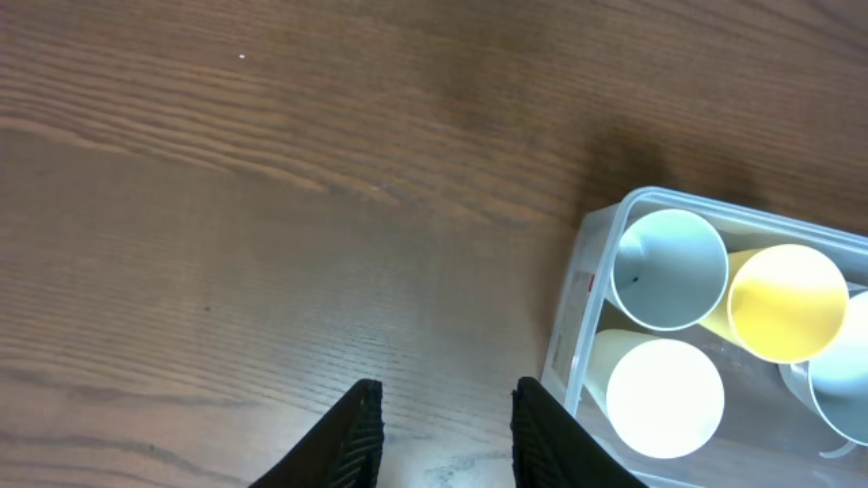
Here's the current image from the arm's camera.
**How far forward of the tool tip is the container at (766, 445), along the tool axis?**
Roughly 192 mm.

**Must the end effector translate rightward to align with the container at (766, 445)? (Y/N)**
Y.

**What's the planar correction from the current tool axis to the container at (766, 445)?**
286 mm right, 250 mm down.

